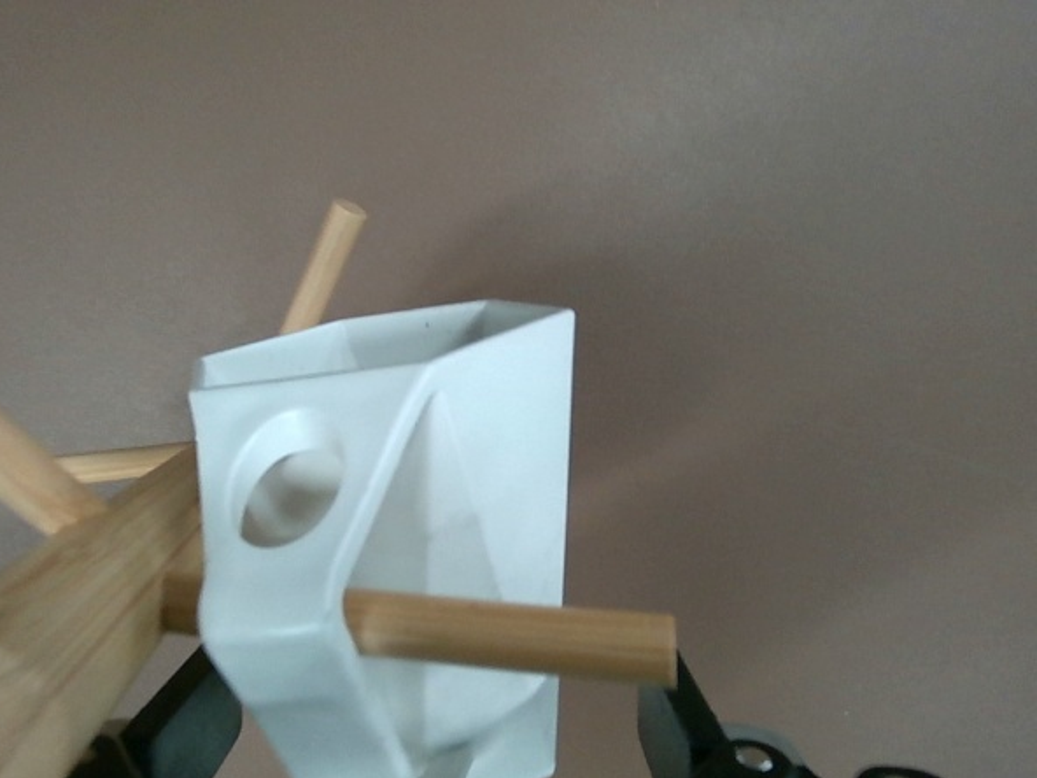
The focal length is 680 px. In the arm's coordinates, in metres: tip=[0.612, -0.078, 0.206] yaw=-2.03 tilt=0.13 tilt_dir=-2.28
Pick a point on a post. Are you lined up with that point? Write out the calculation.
Post: pixel (37, 647)
Spot straight below the gripper: (439, 684)
Gap right in the image ≈ -0.050 m
Gap up in the image ≈ 0.049 m
Image right, in the arm's axes = (cos(yaw), sin(yaw)) = (cos(-2.03), sin(-2.03)) = (-0.443, -0.896)
Image up, in the arm's axes = (-sin(yaw), cos(yaw)) = (0.896, -0.443)
Move = gap right * image right + gap up * image up = -0.050 * (-0.443, -0.896) + 0.049 * (0.896, -0.443) = (0.066, 0.023) m
Goal = tip + move = (0.612, -0.078) + (0.066, 0.023) = (0.678, -0.055) m
Length of the move = sqrt(0.066^2 + 0.023^2) = 0.070 m
Lined up (within 0.02 m)? 0.070 >= 0.02, so no
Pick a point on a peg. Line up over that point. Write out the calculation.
Peg: pixel (514, 636)
Spot straight below the gripper: (439, 684)
Gap right in the image ≈ 0.007 m
Gap up in the image ≈ 0.042 m
Image right, in the arm's axes = (cos(yaw), sin(yaw)) = (cos(-2.03), sin(-2.03)) = (-0.443, -0.896)
Image up, in the arm's axes = (-sin(yaw), cos(yaw)) = (0.896, -0.443)
Move = gap right * image right + gap up * image up = 0.007 * (-0.443, -0.896) + 0.042 * (0.896, -0.443) = (0.035, -0.025) m
Goal = tip + move = (0.612, -0.078) + (0.035, -0.025) = (0.647, -0.103) m
Length of the move = sqrt(0.035^2 + (-0.025)^2) = 0.043 m
Lined up before moving (within 0.02 m)? 0.043 >= 0.02, so no
